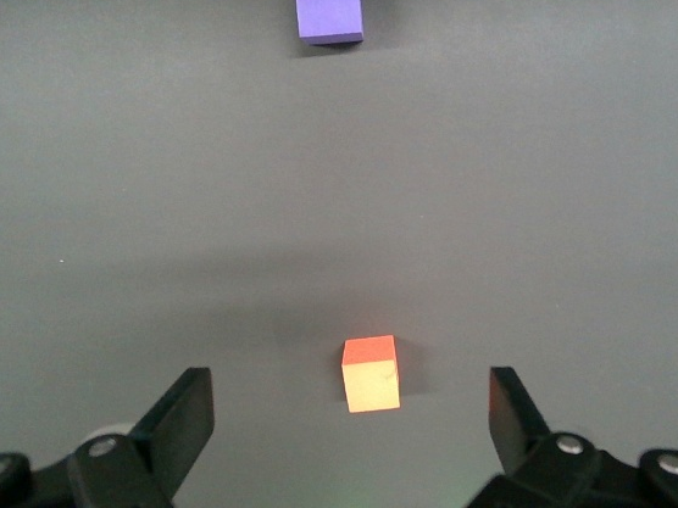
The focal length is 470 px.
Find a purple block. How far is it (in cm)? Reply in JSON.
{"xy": [328, 5], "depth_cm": 44.8}
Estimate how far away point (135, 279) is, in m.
0.573
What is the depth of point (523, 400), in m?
0.124
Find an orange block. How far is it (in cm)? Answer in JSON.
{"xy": [372, 372], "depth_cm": 53.1}
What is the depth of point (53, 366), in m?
0.601
